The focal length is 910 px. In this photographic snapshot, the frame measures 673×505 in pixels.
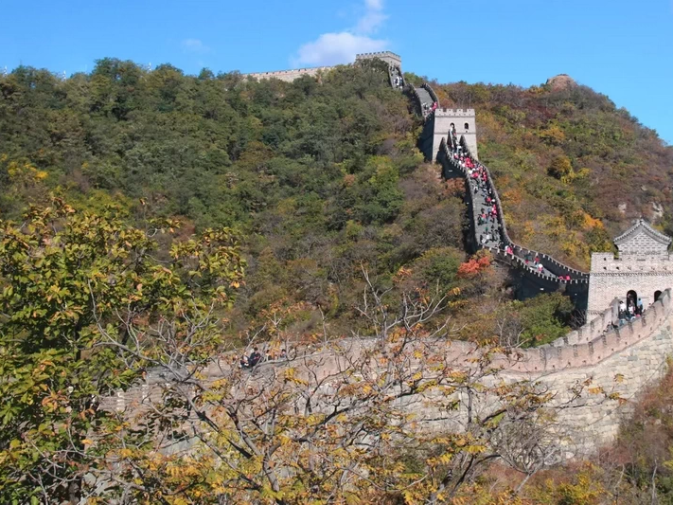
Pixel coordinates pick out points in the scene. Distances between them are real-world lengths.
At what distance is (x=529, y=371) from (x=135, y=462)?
40.5ft

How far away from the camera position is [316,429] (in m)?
8.99

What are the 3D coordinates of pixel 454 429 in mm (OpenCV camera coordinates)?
(2298, 3437, 17570)

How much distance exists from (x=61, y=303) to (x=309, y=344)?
3.26m

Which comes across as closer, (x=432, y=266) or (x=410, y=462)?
(x=410, y=462)

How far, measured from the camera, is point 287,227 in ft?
153

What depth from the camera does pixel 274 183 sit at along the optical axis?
52199 mm

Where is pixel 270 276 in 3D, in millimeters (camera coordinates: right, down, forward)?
(-2774, 991, 37970)

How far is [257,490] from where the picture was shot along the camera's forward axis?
8649mm

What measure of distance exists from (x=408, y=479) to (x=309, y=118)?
51807 mm

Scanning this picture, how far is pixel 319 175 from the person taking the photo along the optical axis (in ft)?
172

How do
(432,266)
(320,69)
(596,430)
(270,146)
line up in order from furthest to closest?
1. (320,69)
2. (270,146)
3. (432,266)
4. (596,430)

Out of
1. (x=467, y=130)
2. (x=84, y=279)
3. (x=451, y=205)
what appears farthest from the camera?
(x=467, y=130)

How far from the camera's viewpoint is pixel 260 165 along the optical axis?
55.7m

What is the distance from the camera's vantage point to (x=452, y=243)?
120ft

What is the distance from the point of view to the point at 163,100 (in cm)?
6464

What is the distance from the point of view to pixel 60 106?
61.5 metres

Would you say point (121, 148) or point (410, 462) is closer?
point (410, 462)

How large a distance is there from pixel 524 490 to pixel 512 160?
3120 cm

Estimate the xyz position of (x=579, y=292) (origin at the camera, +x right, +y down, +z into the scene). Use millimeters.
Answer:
(7006, 1145, 26018)

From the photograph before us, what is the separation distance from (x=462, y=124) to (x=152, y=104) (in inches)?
996

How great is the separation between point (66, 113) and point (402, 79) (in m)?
24.2

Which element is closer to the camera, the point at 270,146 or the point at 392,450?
the point at 392,450
